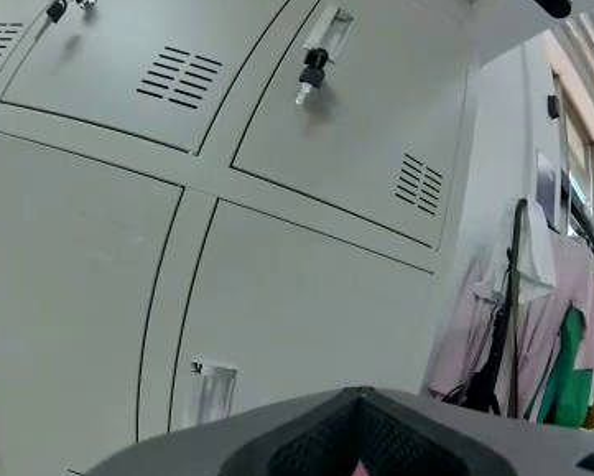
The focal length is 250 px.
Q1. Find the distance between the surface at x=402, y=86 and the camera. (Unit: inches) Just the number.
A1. 11.4

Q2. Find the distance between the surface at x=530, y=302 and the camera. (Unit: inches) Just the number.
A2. 24.3

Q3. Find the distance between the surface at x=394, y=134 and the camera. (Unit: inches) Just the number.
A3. 11.1

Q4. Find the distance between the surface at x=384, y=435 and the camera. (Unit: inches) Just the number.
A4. 2.8

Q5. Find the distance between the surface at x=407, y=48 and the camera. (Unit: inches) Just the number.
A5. 11.8

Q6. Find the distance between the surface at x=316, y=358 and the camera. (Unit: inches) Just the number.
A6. 9.4

